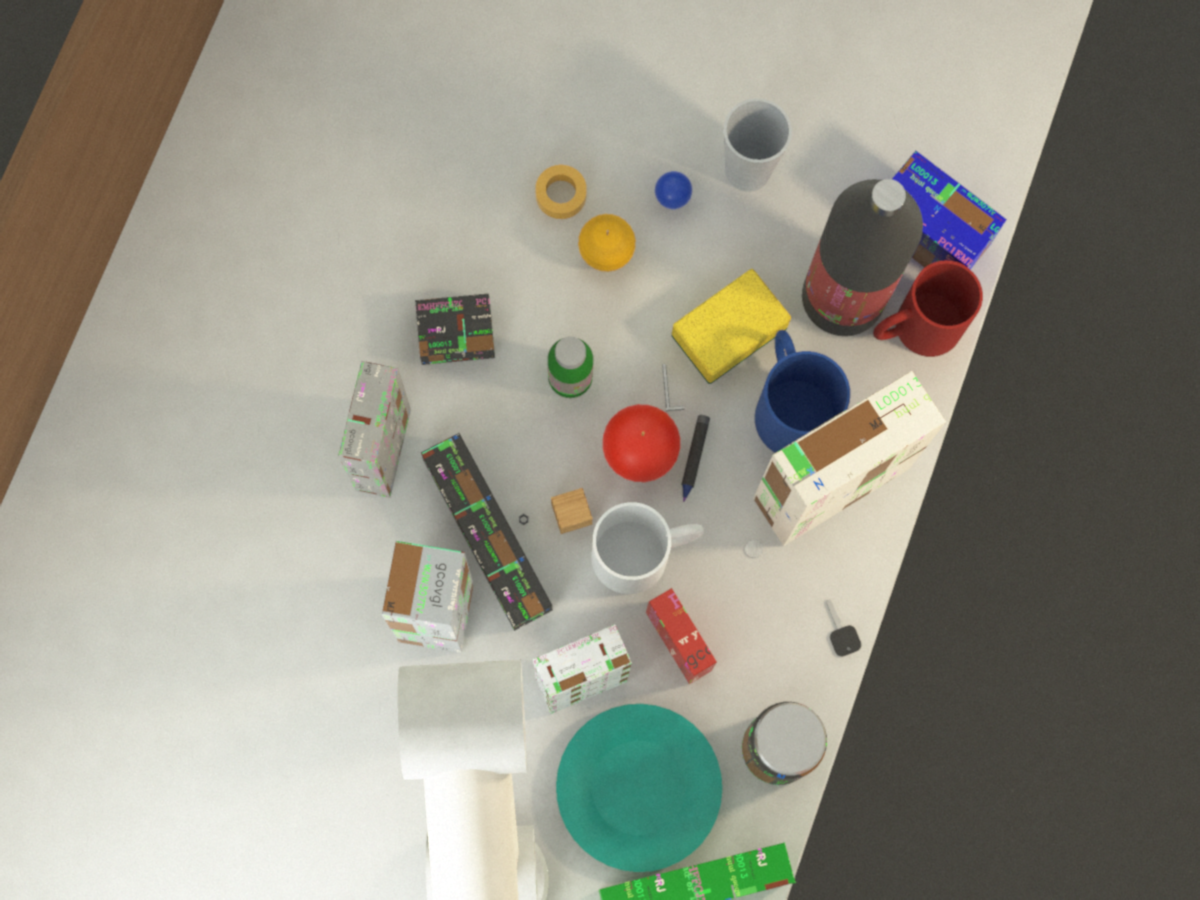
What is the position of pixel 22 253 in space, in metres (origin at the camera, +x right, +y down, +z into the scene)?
(-0.535, -0.182, 1.907)

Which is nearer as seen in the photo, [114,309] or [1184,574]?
[114,309]

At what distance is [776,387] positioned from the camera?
2.13 metres

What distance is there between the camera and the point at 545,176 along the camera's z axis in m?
2.16

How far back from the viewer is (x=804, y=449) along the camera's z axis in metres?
1.91

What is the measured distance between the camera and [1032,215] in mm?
3176

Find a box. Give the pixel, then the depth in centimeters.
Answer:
(487, 531), 205.7 centimeters

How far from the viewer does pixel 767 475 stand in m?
1.98

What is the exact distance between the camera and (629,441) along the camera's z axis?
2047 mm

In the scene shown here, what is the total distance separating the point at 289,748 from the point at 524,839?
333 mm

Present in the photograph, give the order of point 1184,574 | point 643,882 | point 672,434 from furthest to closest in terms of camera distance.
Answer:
1. point 1184,574
2. point 672,434
3. point 643,882

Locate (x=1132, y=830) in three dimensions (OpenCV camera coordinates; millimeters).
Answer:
(768, 549, 2972)

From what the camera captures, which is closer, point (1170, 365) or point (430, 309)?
point (430, 309)

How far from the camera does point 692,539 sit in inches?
81.24

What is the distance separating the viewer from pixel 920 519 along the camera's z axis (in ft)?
10.06

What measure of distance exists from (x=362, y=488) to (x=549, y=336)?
0.25 m

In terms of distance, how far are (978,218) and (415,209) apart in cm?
58.5

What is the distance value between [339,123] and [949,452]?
1255 mm
